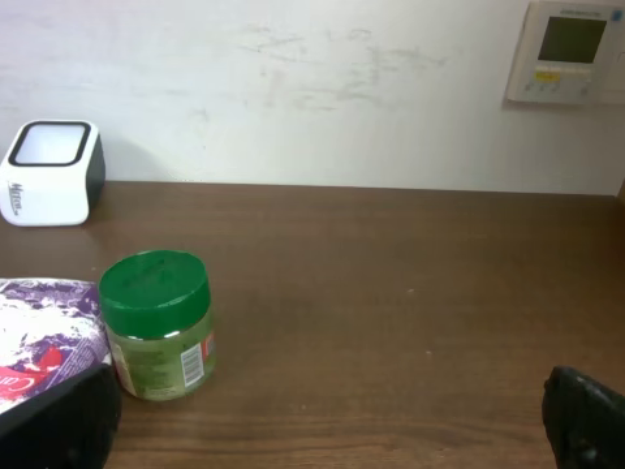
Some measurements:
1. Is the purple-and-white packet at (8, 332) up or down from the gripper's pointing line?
Down.
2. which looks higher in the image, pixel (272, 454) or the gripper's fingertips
The gripper's fingertips.
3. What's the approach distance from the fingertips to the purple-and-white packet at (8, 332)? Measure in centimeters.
~12.8 centimeters.
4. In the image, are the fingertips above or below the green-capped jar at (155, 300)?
Below.
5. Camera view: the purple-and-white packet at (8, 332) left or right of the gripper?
Left.
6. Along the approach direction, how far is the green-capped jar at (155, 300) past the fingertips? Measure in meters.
~0.142 meters.
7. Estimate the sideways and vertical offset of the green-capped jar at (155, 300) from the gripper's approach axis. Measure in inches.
4.1 inches left, 2.8 inches down.
